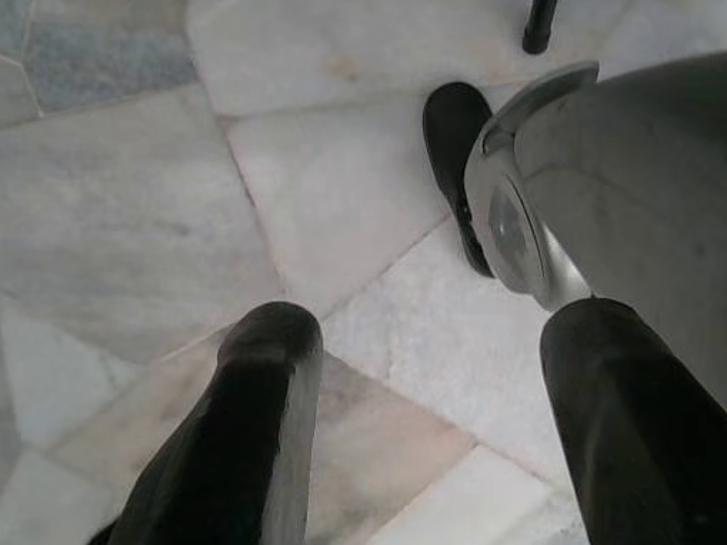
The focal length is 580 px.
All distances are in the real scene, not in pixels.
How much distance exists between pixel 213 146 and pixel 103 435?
38.0cm

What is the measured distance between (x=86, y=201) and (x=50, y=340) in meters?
0.17

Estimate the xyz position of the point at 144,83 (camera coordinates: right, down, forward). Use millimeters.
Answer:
(-219, -189, 598)

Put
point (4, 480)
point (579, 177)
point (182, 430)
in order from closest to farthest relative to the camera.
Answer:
1. point (182, 430)
2. point (579, 177)
3. point (4, 480)

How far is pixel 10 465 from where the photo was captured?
0.73 meters

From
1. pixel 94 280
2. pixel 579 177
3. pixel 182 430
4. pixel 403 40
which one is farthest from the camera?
pixel 94 280

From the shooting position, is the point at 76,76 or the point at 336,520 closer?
the point at 76,76

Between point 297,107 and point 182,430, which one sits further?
point 297,107

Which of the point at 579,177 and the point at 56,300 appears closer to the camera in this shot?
the point at 579,177

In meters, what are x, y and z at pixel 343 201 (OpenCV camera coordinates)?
(-0.020, -0.072, 0.602)

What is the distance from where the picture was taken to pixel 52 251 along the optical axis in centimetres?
65.2

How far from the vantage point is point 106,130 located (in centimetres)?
61.4

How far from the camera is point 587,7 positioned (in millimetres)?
541

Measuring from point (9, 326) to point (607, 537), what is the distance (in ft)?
2.47

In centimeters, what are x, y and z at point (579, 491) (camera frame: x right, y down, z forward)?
(3.2, 3.2, 8.1)

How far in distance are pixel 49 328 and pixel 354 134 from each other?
0.42 metres

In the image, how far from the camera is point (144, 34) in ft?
1.93

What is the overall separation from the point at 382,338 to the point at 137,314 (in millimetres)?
277

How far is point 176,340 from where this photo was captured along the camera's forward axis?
66.1 centimetres

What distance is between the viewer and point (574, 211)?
0.583ft

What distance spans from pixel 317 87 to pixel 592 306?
1.737ft

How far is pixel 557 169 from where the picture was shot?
0.626 ft

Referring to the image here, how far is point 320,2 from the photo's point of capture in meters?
0.56
